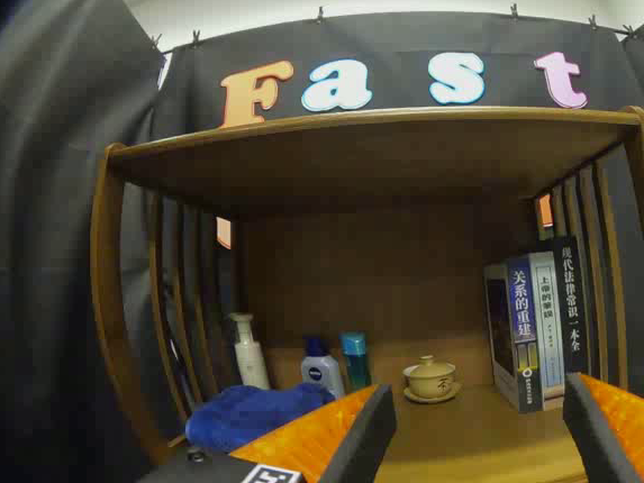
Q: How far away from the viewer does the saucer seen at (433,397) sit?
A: 0.484 m.
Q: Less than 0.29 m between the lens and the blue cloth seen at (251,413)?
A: No
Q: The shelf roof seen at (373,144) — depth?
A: 0.315 m.
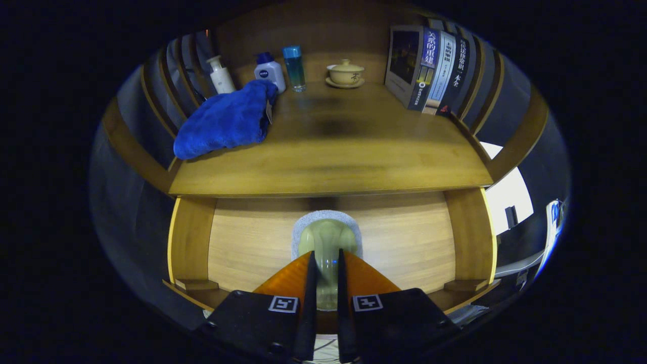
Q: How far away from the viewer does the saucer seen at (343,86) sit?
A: 0.293 m.
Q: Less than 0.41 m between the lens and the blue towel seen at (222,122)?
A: Yes
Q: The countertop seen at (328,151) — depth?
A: 0.194 m.
